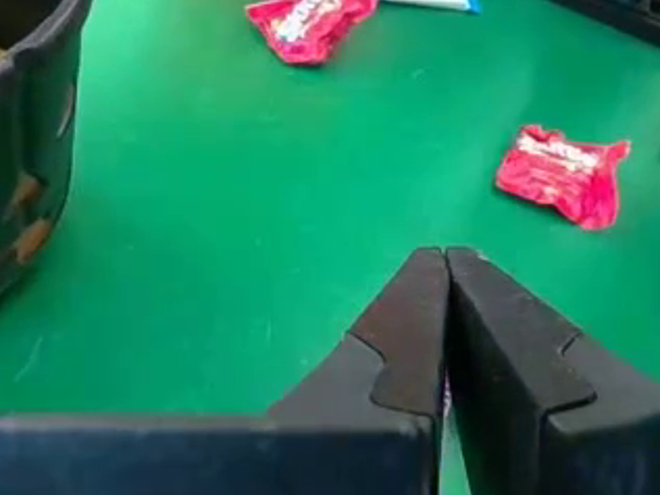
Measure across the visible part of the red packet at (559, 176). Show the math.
Physical size ≈ 7.4 cm
Opposite edges: (500, 166), (617, 187)
Size in pixels = sqrt((617 - 500)^2 + (187 - 166)^2) = 119 px
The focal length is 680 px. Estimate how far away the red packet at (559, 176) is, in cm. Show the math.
Depth = focal length * physical size / size in pixels = 680 * 7.4 / 119 = 42.3 cm
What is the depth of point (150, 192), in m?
0.342
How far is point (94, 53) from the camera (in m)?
0.402
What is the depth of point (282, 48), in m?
0.442
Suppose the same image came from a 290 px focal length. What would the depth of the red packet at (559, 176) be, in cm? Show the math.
Depth = focal length * physical size / size in pixels = 290 * 7.4 / 119 = 18.0 cm
